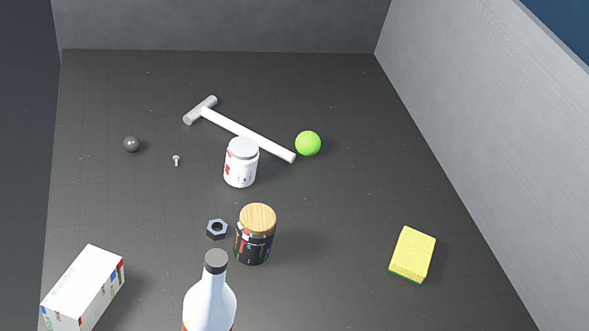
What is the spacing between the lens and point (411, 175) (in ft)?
4.287

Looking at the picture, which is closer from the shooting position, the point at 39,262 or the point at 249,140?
the point at 249,140

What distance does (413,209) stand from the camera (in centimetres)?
122.3

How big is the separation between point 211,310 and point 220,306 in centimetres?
1.3

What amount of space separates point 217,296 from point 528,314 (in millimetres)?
700

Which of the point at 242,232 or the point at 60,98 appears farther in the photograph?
the point at 60,98

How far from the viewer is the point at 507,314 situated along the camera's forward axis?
1061mm

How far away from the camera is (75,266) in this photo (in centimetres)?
87.5

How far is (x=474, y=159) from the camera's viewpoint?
1.221m

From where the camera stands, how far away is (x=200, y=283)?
720 millimetres

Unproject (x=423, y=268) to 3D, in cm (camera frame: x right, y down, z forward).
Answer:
(26.3, 21.1, 106.5)

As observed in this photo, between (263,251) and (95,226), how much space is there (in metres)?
0.338

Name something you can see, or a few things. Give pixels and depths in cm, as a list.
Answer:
- box (83, 291): 84.6 cm
- jar (254, 234): 95.9 cm
- nut (216, 234): 104.6 cm
- bottle (210, 297): 70.8 cm

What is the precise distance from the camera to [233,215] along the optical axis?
1.114 m

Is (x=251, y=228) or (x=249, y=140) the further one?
(x=249, y=140)

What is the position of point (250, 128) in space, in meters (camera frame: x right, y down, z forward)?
(-0.113, -0.094, 1.322)

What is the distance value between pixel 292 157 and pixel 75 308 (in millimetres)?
596

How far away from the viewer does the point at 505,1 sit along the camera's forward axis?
109.7 centimetres
